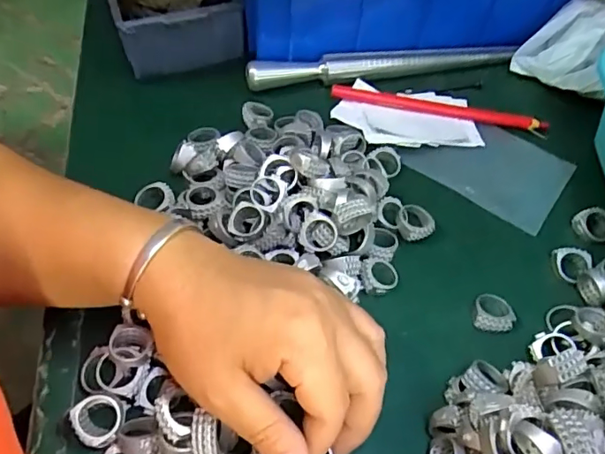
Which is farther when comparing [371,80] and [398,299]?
[371,80]

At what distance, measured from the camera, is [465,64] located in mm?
434

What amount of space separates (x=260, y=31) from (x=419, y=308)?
9.50 inches

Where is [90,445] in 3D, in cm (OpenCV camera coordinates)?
(-10.1, 10.4, 25.3)

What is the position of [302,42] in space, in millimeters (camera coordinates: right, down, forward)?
(0, -148, 427)

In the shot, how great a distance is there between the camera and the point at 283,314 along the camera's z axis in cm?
21.5

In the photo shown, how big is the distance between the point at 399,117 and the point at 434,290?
5.50 inches

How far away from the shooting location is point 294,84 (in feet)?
1.359

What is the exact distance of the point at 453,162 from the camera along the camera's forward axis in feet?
1.231

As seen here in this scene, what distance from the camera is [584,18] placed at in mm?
402

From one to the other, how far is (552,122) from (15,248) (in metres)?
0.380

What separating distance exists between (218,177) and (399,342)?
0.505ft

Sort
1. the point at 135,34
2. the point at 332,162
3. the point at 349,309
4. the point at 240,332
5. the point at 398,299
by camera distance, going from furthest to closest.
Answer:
the point at 135,34
the point at 332,162
the point at 398,299
the point at 349,309
the point at 240,332

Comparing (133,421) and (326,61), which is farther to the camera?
(326,61)

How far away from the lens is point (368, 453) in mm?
270

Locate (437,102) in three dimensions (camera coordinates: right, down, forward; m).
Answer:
(0.104, -0.095, 0.408)

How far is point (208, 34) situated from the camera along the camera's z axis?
0.404m

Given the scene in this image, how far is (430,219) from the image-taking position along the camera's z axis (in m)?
0.339

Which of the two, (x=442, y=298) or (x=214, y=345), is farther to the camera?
(x=442, y=298)

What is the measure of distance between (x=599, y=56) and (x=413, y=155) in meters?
0.163

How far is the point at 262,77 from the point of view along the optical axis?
405 mm

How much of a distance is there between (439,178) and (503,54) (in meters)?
0.142

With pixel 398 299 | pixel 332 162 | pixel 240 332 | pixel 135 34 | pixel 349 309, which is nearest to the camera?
pixel 240 332
